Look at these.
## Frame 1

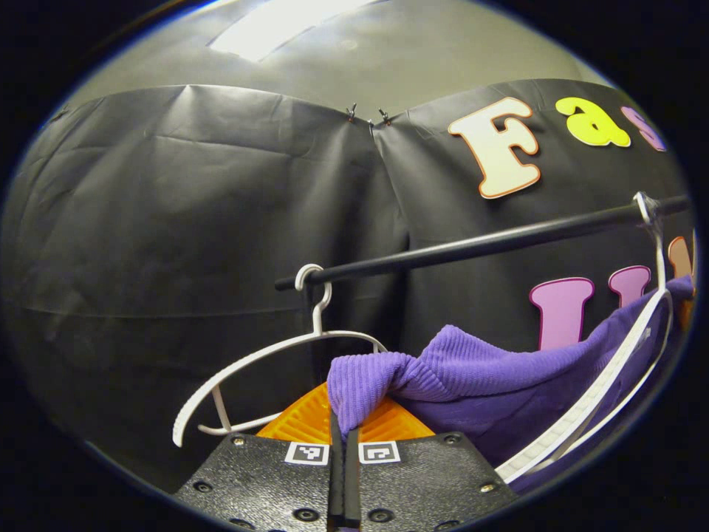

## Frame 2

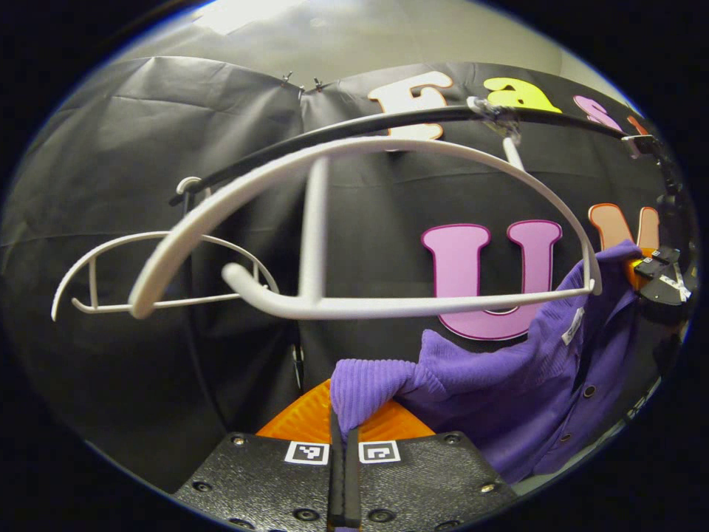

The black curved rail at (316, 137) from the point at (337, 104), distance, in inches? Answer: approximately 27.7 inches
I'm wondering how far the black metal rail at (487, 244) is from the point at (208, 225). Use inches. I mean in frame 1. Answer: approximately 14.5 inches
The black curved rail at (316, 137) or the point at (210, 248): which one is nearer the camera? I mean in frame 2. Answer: the black curved rail at (316, 137)
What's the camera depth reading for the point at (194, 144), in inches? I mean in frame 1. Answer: approximately 12.9 inches
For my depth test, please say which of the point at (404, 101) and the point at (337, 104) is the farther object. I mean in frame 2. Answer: the point at (337, 104)
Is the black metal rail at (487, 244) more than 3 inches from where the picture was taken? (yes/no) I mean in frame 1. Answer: yes
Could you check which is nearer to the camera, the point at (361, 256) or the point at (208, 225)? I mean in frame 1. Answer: the point at (208, 225)
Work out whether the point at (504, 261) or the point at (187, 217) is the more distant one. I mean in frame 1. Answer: the point at (504, 261)
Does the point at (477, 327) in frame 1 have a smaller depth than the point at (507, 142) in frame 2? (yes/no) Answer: no
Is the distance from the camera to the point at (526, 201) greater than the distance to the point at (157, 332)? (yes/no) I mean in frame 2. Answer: yes
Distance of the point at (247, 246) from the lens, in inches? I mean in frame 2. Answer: approximately 18.3 inches
